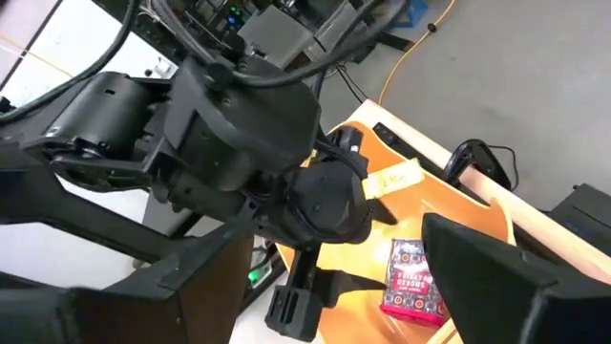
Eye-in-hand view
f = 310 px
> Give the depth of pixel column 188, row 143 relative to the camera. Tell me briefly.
Maybe 16.6 cm.
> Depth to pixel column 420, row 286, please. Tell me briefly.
It's 31.1 cm away.
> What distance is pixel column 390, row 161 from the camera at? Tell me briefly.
I'd estimate 39.7 cm.
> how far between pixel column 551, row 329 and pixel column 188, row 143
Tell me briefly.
I'd say 16.1 cm.
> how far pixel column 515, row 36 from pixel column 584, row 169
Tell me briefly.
About 79.3 cm apart.
